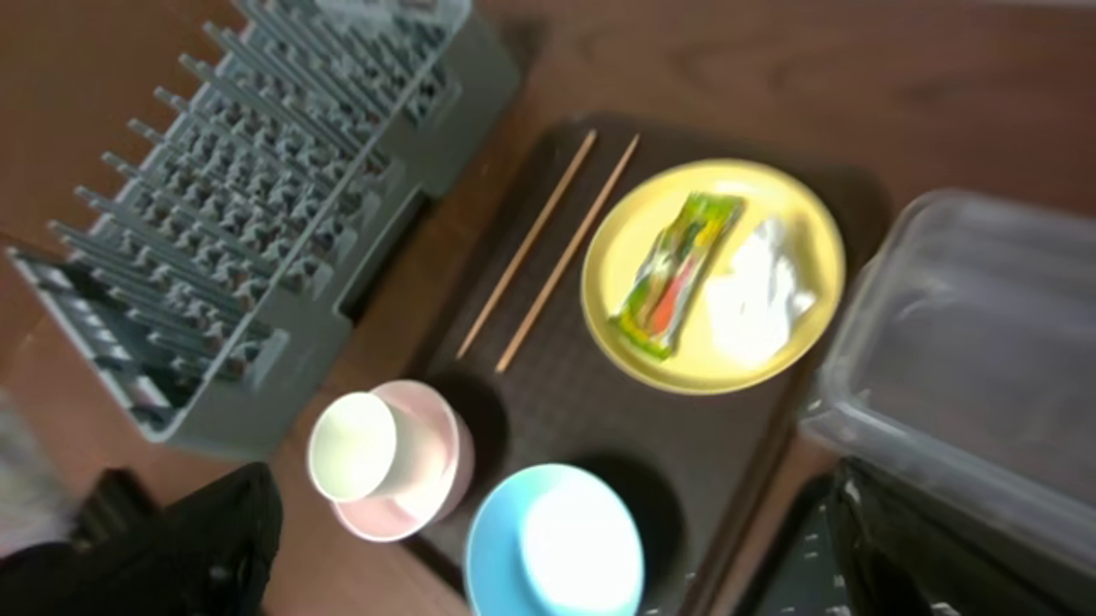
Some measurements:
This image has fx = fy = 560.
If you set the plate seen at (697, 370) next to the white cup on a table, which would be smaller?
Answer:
The white cup
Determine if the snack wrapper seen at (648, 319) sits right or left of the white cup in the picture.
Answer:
Right
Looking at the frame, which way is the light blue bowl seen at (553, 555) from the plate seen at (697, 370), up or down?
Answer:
Down
